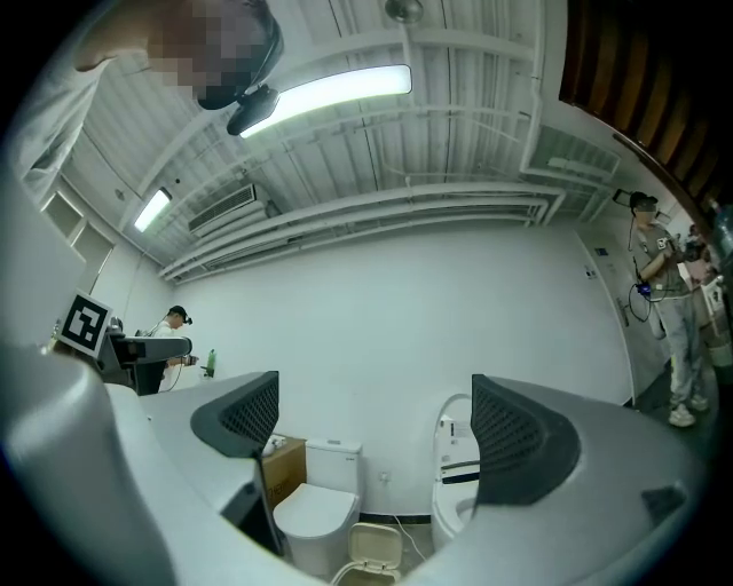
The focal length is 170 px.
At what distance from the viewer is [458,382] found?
1027mm

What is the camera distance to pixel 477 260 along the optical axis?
143.1cm

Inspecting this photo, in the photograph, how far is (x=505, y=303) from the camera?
119.3 cm

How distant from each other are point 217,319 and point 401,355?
2217 mm

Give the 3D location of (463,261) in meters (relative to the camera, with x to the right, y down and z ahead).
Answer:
(0.879, -0.282, 1.456)

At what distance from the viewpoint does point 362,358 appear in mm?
1247

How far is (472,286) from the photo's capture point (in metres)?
1.327

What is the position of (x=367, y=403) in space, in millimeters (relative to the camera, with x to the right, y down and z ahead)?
(-2, 779, 1088)

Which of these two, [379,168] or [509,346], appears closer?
[509,346]

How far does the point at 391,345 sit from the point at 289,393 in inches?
36.02

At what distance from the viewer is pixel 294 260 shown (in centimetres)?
190.4

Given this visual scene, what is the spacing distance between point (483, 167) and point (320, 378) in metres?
2.450

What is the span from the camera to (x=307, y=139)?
3.781ft

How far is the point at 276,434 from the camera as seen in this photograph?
3.366ft

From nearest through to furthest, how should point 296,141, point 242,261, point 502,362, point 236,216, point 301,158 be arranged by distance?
point 502,362
point 296,141
point 301,158
point 236,216
point 242,261

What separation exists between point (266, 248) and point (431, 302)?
6.621ft

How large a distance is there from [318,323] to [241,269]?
1.587 meters

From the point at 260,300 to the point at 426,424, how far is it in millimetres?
1922

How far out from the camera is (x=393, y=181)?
5.112ft

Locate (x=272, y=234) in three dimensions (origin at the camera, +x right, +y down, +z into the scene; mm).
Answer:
(-1031, -630, 1683)

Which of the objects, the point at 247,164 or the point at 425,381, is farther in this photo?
the point at 247,164

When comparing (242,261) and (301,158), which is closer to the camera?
(301,158)

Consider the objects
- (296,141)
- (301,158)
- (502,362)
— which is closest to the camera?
(502,362)
